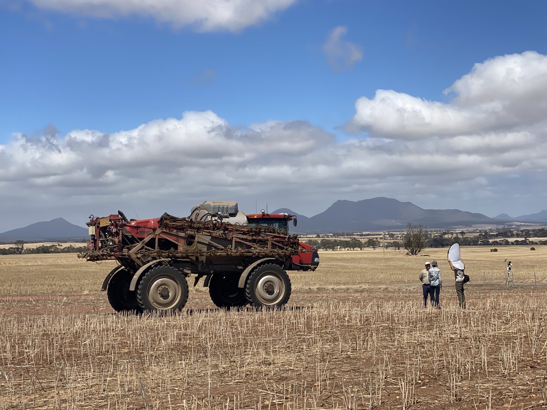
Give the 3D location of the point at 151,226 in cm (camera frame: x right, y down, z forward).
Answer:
(-343, 61, 1620)

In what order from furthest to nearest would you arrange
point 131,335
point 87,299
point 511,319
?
point 87,299
point 511,319
point 131,335

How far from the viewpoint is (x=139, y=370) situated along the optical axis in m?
9.16

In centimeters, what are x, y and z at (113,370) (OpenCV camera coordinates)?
(-255, 263, 920)

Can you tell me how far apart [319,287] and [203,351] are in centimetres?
2193

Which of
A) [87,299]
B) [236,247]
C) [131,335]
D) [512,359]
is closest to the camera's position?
[512,359]

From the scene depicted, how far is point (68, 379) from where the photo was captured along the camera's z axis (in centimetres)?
856

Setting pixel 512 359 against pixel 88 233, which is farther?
pixel 88 233

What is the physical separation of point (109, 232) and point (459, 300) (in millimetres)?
10508

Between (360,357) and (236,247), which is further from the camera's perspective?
(236,247)

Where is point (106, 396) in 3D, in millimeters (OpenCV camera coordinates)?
(-2211, 2538, 7680)

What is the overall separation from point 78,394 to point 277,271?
31.3 feet

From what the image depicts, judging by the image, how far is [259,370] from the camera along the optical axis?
8.96 meters

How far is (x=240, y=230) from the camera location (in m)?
17.0

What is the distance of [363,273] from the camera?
149 ft

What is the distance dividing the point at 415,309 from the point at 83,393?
10.7 metres

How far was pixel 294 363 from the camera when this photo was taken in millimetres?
9398

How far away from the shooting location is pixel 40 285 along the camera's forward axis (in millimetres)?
32500

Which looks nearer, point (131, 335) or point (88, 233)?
point (131, 335)

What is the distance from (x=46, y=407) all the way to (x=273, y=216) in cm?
1185

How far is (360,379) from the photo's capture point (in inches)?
328

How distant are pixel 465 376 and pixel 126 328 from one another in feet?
25.2

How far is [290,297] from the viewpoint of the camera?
2438 centimetres
